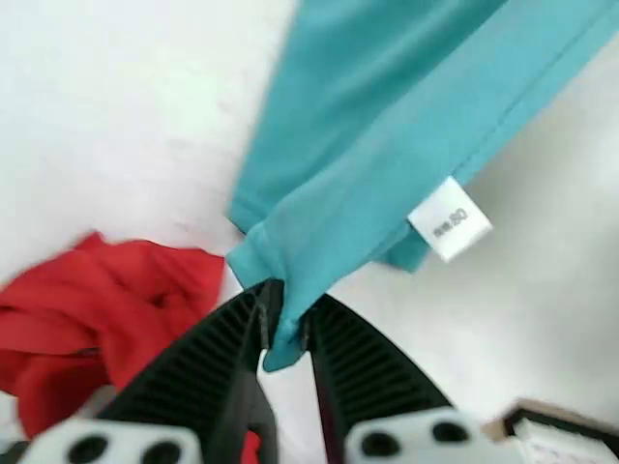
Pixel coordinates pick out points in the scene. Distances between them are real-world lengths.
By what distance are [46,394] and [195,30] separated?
0.223 meters

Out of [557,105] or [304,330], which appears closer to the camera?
[304,330]

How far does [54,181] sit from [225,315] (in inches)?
9.07

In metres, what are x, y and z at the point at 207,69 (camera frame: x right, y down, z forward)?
(-0.059, -0.093, 0.252)

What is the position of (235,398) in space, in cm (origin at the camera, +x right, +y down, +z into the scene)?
(-1.5, 3.5, 9.1)

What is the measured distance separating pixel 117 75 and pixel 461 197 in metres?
0.225

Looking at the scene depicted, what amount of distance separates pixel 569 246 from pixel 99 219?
11.16 inches

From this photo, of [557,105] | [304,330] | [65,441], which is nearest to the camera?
[65,441]

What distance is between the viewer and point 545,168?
0.770 ft

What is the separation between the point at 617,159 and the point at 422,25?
12.4cm

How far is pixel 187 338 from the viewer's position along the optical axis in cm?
10.2

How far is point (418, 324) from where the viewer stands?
0.871 ft

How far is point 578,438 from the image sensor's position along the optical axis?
257 millimetres

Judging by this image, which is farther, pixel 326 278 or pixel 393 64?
pixel 393 64

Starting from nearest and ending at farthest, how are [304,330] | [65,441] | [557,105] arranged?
[65,441]
[304,330]
[557,105]

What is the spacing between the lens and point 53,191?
0.287 metres

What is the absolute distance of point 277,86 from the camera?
0.249 meters

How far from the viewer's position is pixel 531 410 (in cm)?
26.4

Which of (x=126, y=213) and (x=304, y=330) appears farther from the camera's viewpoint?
(x=126, y=213)

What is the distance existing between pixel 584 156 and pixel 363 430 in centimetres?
21.9

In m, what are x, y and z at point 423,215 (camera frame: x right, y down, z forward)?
(0.033, -0.004, 0.126)

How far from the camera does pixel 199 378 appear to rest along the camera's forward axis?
0.091 meters

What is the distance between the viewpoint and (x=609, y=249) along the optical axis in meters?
0.239
